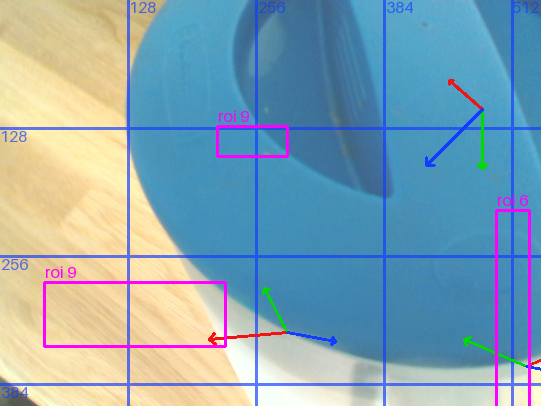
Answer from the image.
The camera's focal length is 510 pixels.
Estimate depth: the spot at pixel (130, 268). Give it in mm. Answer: 374 millimeters
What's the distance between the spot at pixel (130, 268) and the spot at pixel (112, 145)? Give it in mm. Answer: 97 millimeters
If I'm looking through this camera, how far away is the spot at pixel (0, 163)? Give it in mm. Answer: 396 millimeters
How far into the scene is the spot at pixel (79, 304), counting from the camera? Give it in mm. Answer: 368 millimeters
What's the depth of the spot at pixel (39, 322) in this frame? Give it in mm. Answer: 366 millimeters
